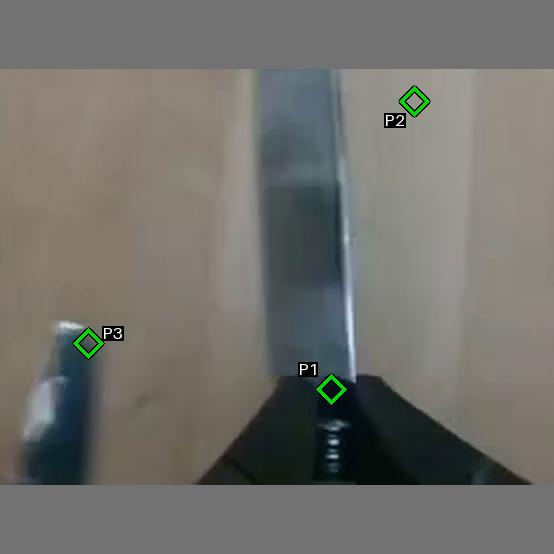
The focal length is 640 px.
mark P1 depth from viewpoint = 106 mm.
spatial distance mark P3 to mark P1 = 42 mm.
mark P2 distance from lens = 116 mm.
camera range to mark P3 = 109 mm.
